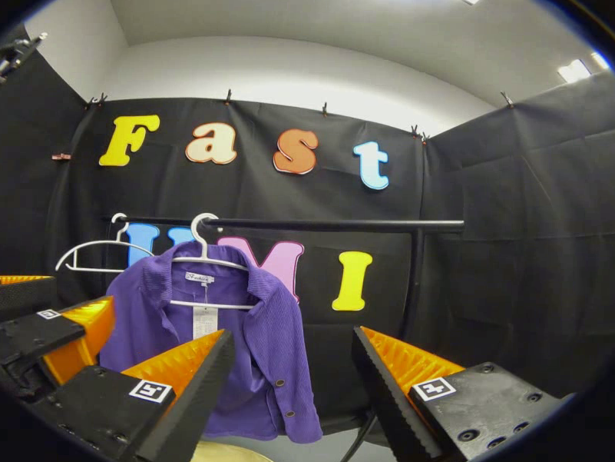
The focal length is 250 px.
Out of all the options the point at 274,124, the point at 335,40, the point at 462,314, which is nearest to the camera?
the point at 462,314

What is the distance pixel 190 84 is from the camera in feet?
3.929

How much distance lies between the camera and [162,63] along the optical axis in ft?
3.821

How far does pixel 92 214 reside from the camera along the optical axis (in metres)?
0.770

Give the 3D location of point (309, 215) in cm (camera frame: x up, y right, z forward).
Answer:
(7.2, 1.0, 101.8)

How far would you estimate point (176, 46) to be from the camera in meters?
1.212

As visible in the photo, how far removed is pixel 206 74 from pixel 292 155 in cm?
103.3

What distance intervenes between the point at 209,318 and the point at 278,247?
0.543 m

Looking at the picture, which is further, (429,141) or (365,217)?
(429,141)

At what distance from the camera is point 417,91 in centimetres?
177.8

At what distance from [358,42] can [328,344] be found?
2.613m

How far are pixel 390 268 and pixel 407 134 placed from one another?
0.906 metres

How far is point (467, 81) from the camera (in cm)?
195.6

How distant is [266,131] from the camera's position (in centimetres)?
103.9

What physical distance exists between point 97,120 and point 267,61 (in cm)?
127.7

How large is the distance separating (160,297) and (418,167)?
4.459 ft

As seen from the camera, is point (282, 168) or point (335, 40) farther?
point (335, 40)

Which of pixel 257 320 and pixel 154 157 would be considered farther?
pixel 154 157

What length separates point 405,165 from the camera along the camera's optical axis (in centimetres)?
121.6

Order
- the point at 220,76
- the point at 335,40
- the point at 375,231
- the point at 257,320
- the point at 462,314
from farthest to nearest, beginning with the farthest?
1. the point at 335,40
2. the point at 220,76
3. the point at 462,314
4. the point at 257,320
5. the point at 375,231

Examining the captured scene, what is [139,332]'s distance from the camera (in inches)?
12.87

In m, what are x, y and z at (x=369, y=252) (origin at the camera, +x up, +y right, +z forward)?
(-0.108, 0.273, 1.052)

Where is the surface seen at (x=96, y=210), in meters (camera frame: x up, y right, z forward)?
(0.090, -0.919, 0.778)
